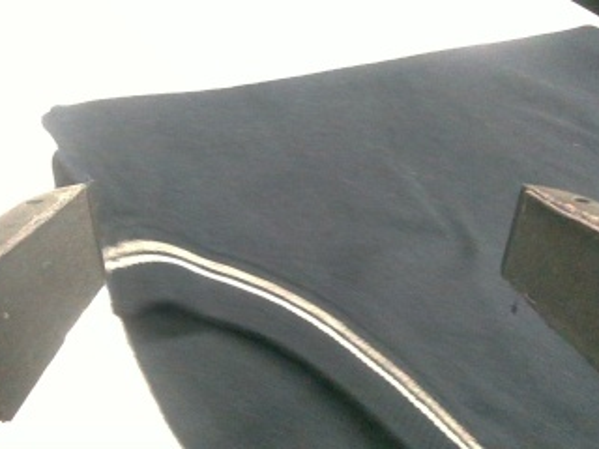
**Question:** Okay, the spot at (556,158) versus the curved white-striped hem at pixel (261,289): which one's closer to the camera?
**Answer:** the curved white-striped hem at pixel (261,289)

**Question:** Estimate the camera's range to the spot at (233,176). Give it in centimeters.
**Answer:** 20.6 cm

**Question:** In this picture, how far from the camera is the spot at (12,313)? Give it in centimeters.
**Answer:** 6.1 cm

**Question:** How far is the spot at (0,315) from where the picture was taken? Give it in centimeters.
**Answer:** 5.9 cm

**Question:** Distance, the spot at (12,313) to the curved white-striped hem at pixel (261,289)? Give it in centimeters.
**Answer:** 11.0 cm

